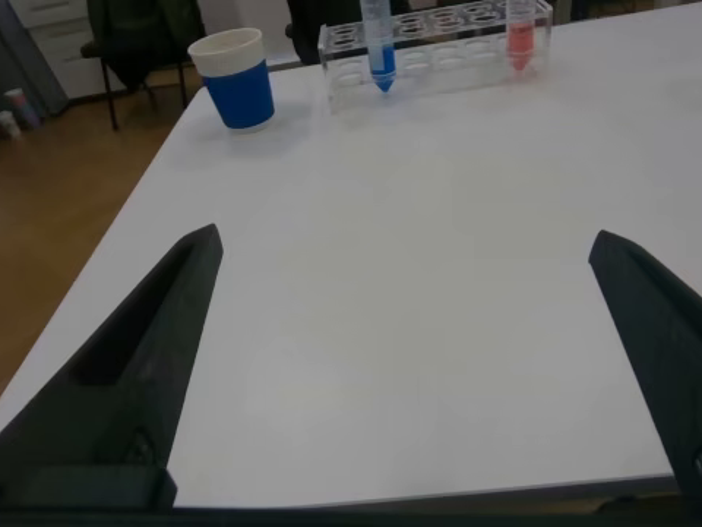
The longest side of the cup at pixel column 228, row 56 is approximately ten centimetres.
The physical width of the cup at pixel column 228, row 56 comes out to six centimetres.
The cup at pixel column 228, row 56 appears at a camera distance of forty-six centimetres.
